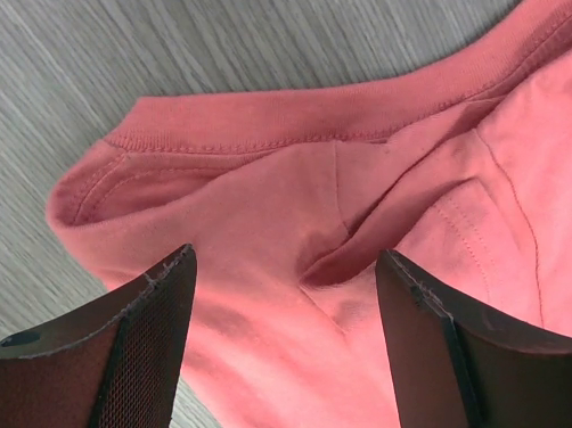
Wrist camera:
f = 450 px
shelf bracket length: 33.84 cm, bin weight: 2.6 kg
what's the real distance the spot at 91,89 to the spot at 21,14
Report lengths in cm. Round it. Return JSON. -> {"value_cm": 3}
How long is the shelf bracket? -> 33.84 cm
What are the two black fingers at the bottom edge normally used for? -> gripping and picking things up
From the shirt at 277,191, how far is the spot at 372,104? Report lengths in cm. Round it. Return JSON. -> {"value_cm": 5}
Is the camera closer to the spot at 473,279 than to the spot at 91,89? Return JSON. -> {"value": false}
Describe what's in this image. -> A crumpled pinkish-red piece of fabric with stitched seams lies on a grey streaked surface, with two black gripper fingers reaching in from the bottom.
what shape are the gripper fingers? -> They taper to narrow, rounded tips.
Can you tell me which is farther away, the spot at 561,258 or the spot at 262,0? Return JSON. -> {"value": "spot at 561,258"}
